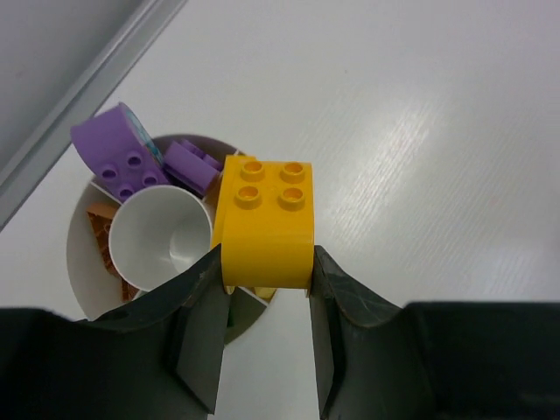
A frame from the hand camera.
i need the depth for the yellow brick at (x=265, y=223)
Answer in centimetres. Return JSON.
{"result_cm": 12.0}
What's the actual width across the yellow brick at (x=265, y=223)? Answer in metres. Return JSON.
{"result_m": 0.036}
